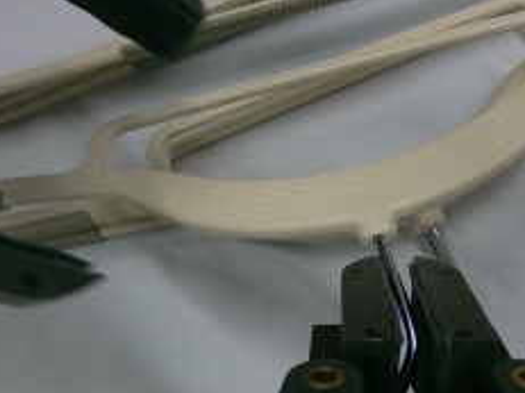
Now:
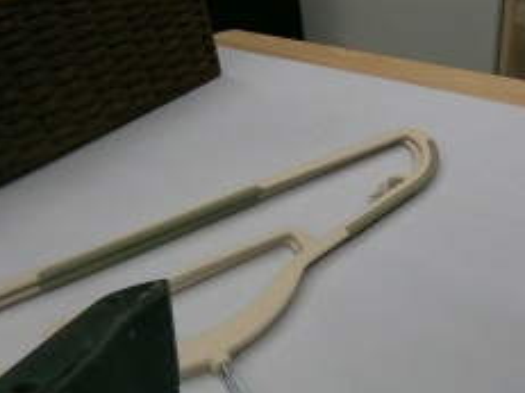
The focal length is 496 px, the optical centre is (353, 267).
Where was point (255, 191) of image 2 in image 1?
out of view
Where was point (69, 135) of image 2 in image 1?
out of view
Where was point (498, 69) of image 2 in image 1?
out of view
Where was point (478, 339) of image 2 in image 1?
out of view
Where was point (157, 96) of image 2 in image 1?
out of view
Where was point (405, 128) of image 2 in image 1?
out of view
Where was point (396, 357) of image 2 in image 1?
out of view
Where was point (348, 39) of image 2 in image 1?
out of view
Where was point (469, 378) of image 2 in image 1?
out of view
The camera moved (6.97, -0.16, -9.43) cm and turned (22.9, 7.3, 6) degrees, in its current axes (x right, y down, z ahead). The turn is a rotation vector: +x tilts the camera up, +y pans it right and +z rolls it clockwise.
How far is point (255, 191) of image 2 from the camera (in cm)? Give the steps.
Same point in image 1: out of view, so can't triangulate
Depth ≈ 34.8 cm
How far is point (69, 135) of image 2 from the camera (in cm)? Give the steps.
Same point in image 1: out of view, so can't triangulate
Depth ≈ 42.6 cm
